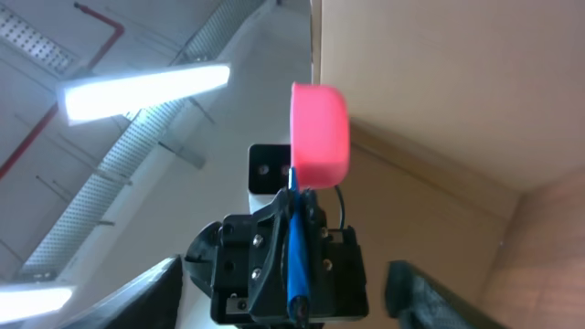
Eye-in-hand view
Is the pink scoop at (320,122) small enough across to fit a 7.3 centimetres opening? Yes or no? Yes
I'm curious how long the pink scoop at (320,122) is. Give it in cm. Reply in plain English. Lengthwise, the pink scoop at (320,122) comes in at around 7 centimetres.
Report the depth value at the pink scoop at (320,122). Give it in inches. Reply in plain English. From where the picture was taken, the pink scoop at (320,122) is about 7 inches away.
